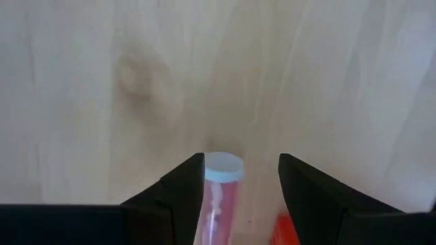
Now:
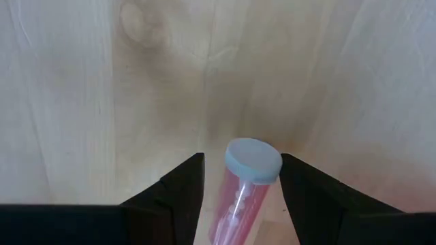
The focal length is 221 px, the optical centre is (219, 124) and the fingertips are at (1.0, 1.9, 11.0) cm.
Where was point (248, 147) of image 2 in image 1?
[220, 158]
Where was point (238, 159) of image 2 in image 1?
[214, 169]
